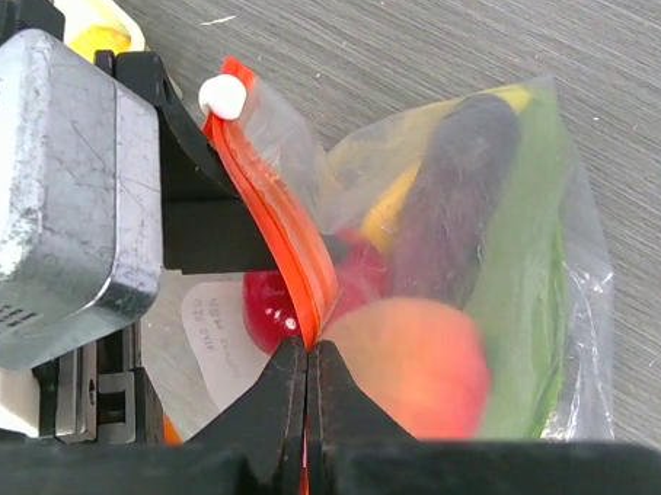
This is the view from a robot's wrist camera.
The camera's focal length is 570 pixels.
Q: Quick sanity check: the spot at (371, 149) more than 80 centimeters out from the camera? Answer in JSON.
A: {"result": false}
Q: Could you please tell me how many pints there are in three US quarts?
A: There are six US pints in three US quarts.
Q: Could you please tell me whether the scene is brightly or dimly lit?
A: Brightly lit.
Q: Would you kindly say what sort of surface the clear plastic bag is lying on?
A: The bag is lying on a grey surface with fine streaks.
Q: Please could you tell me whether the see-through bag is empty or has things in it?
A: The bag has several things in it.
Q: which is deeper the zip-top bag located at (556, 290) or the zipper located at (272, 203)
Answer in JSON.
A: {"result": "zip-top bag"}
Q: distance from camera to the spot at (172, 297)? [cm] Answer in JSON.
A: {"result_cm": 37.9}
